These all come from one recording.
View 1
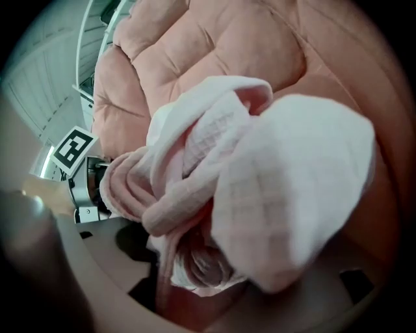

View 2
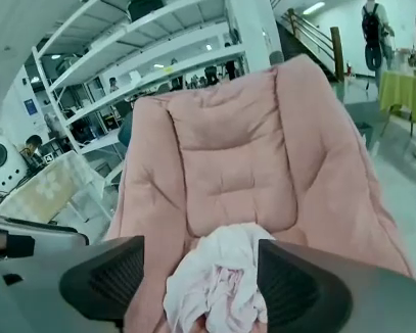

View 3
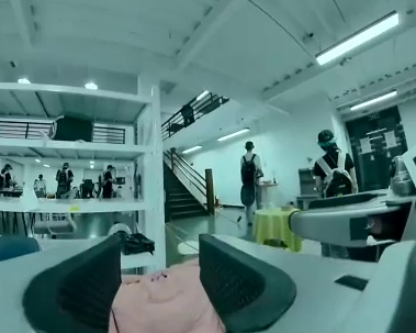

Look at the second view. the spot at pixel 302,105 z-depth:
36.3 centimetres
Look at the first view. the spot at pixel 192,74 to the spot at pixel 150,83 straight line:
12.0 centimetres
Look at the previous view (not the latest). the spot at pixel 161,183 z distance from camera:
44.6 centimetres
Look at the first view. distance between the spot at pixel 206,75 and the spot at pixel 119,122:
23.6 centimetres
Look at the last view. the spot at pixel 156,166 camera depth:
152.4 centimetres
